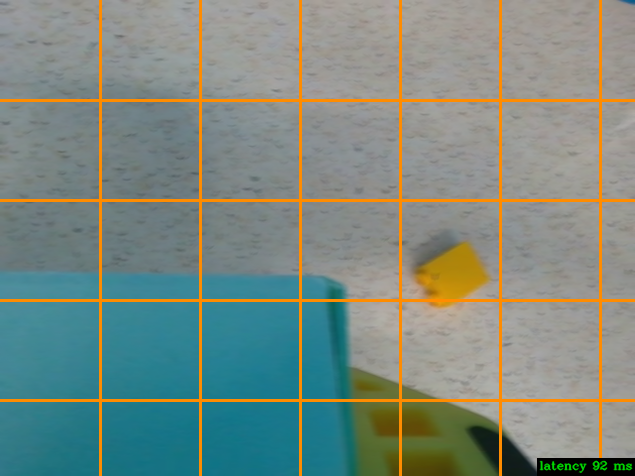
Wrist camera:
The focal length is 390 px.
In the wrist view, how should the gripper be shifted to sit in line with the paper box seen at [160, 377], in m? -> left by 0.023, then up by 0.032
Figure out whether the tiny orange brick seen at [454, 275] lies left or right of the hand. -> right
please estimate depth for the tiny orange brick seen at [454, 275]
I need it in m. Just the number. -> 0.257
